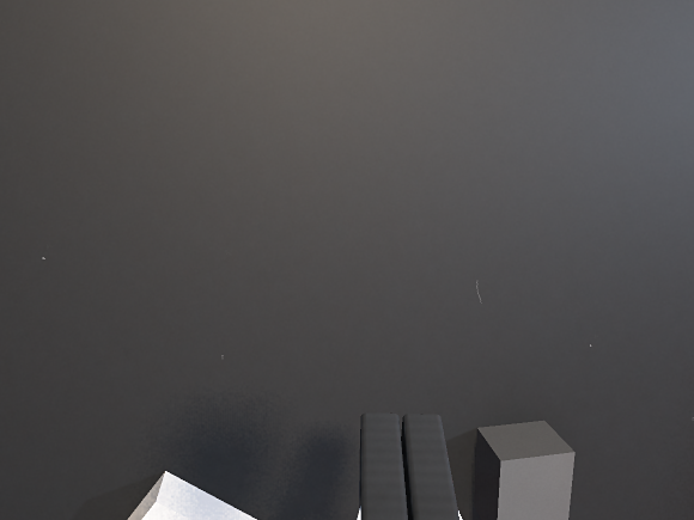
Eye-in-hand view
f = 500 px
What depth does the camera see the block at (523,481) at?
About 7.6 inches.
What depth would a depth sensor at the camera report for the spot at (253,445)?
About 7.8 inches.
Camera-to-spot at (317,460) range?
About 8.0 inches.
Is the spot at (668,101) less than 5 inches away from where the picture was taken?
No.
